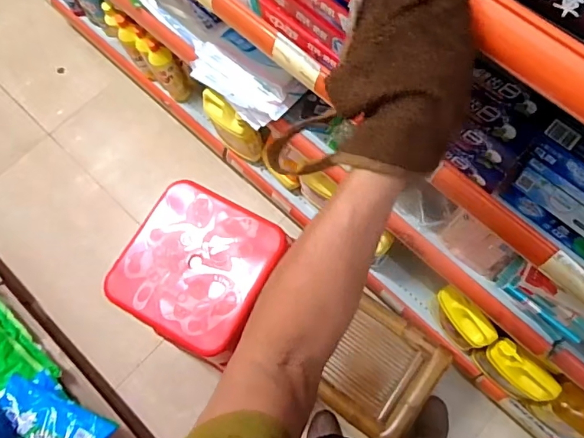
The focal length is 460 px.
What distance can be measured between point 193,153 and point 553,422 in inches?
50.28

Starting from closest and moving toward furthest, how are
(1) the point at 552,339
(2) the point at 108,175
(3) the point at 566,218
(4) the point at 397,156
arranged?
(4) the point at 397,156 < (3) the point at 566,218 < (1) the point at 552,339 < (2) the point at 108,175

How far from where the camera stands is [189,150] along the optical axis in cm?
157.2

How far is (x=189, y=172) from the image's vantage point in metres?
1.581

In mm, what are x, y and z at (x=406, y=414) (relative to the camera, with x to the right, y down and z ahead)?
(245, 413, 973)

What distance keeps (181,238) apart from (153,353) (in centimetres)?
56.4

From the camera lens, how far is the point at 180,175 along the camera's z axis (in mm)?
1579

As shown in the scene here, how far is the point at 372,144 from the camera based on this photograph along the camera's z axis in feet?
1.111

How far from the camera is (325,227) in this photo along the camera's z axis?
34.2 centimetres

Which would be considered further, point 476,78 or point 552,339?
point 552,339

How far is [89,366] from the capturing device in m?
1.315

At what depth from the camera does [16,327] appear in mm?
1193

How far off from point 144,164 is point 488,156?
51.20 inches

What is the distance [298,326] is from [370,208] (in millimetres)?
99

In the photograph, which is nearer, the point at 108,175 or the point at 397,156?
the point at 397,156

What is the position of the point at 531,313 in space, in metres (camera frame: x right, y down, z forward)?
(0.408, 0.160, 0.759)

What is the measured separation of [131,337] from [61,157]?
0.690m

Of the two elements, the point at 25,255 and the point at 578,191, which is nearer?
the point at 578,191

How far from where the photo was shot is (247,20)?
2.342 feet

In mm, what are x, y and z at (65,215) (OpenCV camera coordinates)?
(-718, -14, 1551)

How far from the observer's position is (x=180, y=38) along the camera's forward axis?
1.057 metres

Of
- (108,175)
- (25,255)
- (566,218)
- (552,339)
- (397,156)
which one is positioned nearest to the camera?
(397,156)

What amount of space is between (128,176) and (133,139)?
5.33 inches
